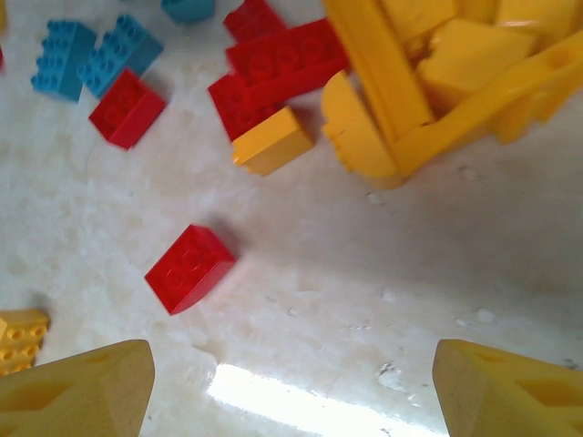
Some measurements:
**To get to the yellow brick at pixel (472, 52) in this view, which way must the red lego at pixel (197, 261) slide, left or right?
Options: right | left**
right

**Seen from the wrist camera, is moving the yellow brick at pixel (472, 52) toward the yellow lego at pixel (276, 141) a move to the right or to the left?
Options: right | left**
left

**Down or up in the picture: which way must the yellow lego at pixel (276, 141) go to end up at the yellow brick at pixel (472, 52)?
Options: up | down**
up

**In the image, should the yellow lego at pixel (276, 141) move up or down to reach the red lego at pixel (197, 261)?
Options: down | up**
down

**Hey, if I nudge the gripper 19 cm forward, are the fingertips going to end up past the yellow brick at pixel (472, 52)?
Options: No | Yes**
Yes

